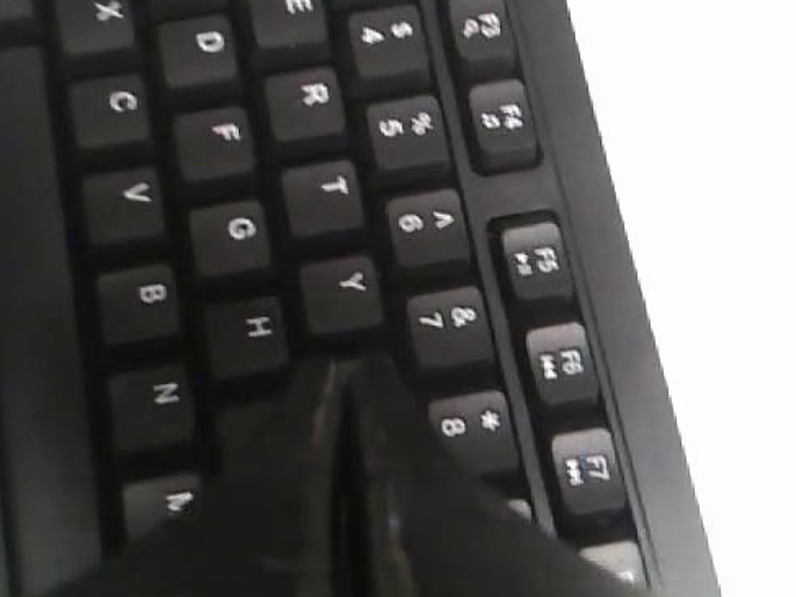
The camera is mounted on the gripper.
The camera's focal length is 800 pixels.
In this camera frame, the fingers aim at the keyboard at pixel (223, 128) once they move up.
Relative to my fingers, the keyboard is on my left.
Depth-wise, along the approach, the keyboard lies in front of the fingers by 5.4 centimetres.
